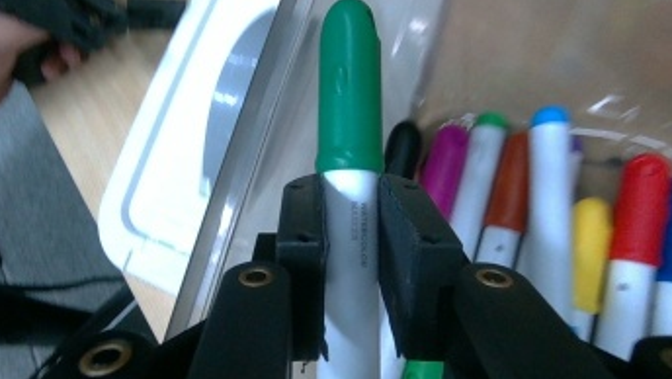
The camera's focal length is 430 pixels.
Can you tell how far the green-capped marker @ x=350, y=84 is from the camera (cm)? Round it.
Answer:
Roughly 11 centimeters.
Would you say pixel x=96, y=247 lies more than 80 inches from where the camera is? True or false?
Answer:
False
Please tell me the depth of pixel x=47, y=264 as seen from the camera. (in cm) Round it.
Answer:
About 111 centimeters.
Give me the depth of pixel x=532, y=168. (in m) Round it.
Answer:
The depth is 0.19 meters.
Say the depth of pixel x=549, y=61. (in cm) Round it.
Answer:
Looks like 22 centimeters.
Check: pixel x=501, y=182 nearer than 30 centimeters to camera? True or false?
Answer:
True
